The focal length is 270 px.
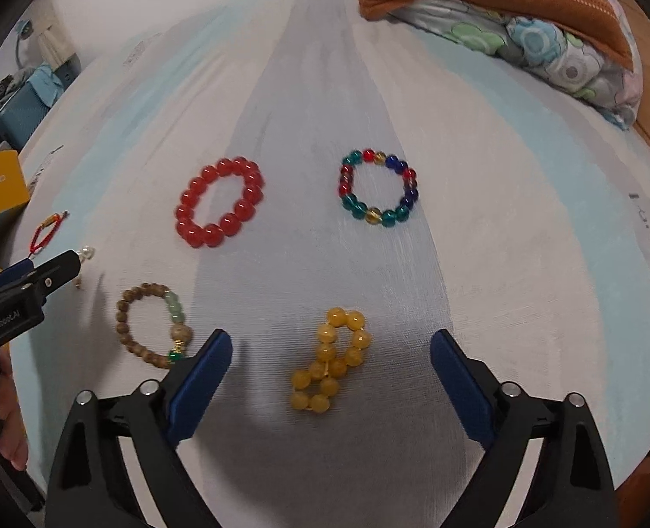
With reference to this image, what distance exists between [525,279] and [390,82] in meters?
0.262

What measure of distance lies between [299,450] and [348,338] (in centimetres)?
6.6

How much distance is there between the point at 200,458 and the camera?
10.7 centimetres

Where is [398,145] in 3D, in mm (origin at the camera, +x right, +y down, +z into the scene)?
(60, -98, 197)

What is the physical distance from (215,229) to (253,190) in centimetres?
3.7

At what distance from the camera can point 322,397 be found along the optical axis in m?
0.120

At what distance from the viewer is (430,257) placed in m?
0.152

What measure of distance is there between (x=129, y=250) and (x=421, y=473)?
0.800 ft

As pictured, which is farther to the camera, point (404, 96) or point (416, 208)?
point (404, 96)

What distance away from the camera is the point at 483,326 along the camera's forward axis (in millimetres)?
131

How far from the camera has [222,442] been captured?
4.42 inches

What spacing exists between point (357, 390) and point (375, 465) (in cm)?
4.4

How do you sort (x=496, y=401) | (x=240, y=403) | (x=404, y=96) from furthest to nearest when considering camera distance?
(x=404, y=96)
(x=240, y=403)
(x=496, y=401)

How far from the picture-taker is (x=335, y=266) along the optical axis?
15.3 cm

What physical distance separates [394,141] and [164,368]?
0.775ft

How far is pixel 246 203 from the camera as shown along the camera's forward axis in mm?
165

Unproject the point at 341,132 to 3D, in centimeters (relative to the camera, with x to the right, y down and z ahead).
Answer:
(1.3, -11.3, 20.8)

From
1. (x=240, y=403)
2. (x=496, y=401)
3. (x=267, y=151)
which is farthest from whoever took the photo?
(x=267, y=151)

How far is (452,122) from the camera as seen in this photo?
215mm

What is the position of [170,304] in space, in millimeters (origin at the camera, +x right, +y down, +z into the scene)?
(-94, 25, 141)

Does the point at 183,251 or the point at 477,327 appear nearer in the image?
the point at 477,327

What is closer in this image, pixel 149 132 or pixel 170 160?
pixel 170 160

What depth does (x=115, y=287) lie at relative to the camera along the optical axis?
0.152 meters
